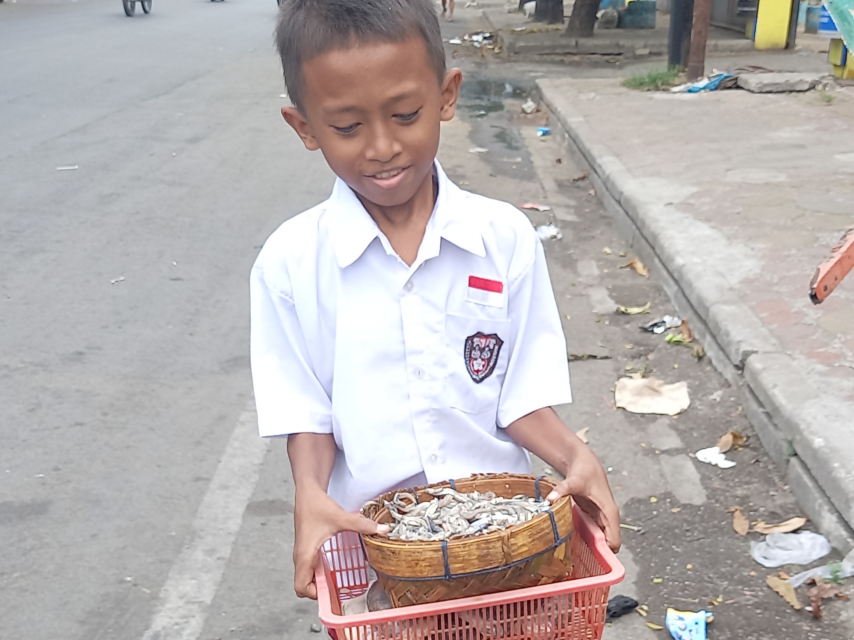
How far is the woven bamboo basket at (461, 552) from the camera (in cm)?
161.1
